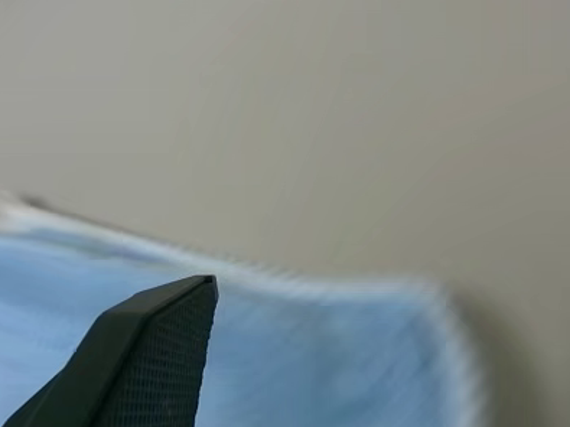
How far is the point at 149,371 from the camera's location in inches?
2.89

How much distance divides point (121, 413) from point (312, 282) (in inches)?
4.80

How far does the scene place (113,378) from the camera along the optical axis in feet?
0.217

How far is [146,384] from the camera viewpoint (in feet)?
0.239

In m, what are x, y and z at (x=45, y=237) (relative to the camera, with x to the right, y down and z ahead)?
(-0.106, 0.011, 0.266)

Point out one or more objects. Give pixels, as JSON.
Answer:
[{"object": "towel", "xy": [253, 380]}]

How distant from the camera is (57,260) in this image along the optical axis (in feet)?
0.825

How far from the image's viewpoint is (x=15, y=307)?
246mm

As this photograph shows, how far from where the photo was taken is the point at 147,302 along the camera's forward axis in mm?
84

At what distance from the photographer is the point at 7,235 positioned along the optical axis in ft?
0.903

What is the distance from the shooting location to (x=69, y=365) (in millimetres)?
69

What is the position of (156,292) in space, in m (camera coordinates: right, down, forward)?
(-0.020, 0.012, 0.091)
